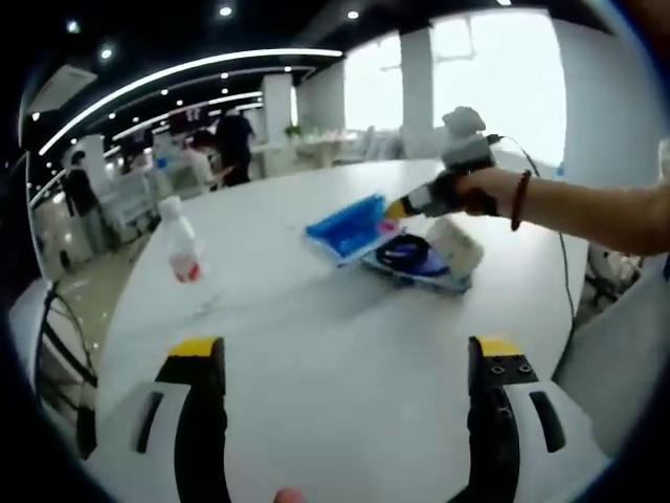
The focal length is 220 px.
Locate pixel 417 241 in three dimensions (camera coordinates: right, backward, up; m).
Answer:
(0.138, -0.403, 0.007)

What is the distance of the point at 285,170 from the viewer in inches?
120.49

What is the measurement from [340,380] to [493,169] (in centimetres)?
28.7

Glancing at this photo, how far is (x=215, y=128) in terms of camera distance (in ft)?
6.55

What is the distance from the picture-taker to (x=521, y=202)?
0.576ft

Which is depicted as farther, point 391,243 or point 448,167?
point 391,243

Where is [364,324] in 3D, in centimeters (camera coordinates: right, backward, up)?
(2.7, -27.2, -10.1)

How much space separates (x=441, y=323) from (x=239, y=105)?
21.278 ft

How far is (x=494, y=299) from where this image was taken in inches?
11.24

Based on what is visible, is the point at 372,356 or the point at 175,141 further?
the point at 175,141

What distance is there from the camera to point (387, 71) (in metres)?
2.79

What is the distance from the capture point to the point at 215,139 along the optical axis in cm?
201.1

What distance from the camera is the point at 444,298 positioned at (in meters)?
0.30

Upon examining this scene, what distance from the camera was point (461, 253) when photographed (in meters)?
0.29

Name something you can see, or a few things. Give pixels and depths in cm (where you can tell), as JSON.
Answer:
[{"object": "white roll", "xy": [456, 243], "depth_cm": 29.4}, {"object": "blue plastic packet", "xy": [348, 225], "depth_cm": 30.2}, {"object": "coiled black cable", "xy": [403, 256]}, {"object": "clear water bottle", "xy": [180, 241]}, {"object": "dark bracelet", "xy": [520, 199]}, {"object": "white table", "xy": [314, 325], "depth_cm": 27.3}]

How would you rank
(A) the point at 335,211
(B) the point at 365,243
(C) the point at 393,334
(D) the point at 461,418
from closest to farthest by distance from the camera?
(D) the point at 461,418
(C) the point at 393,334
(B) the point at 365,243
(A) the point at 335,211

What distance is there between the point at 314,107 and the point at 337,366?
6.05 meters

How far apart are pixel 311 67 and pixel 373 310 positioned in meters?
5.86
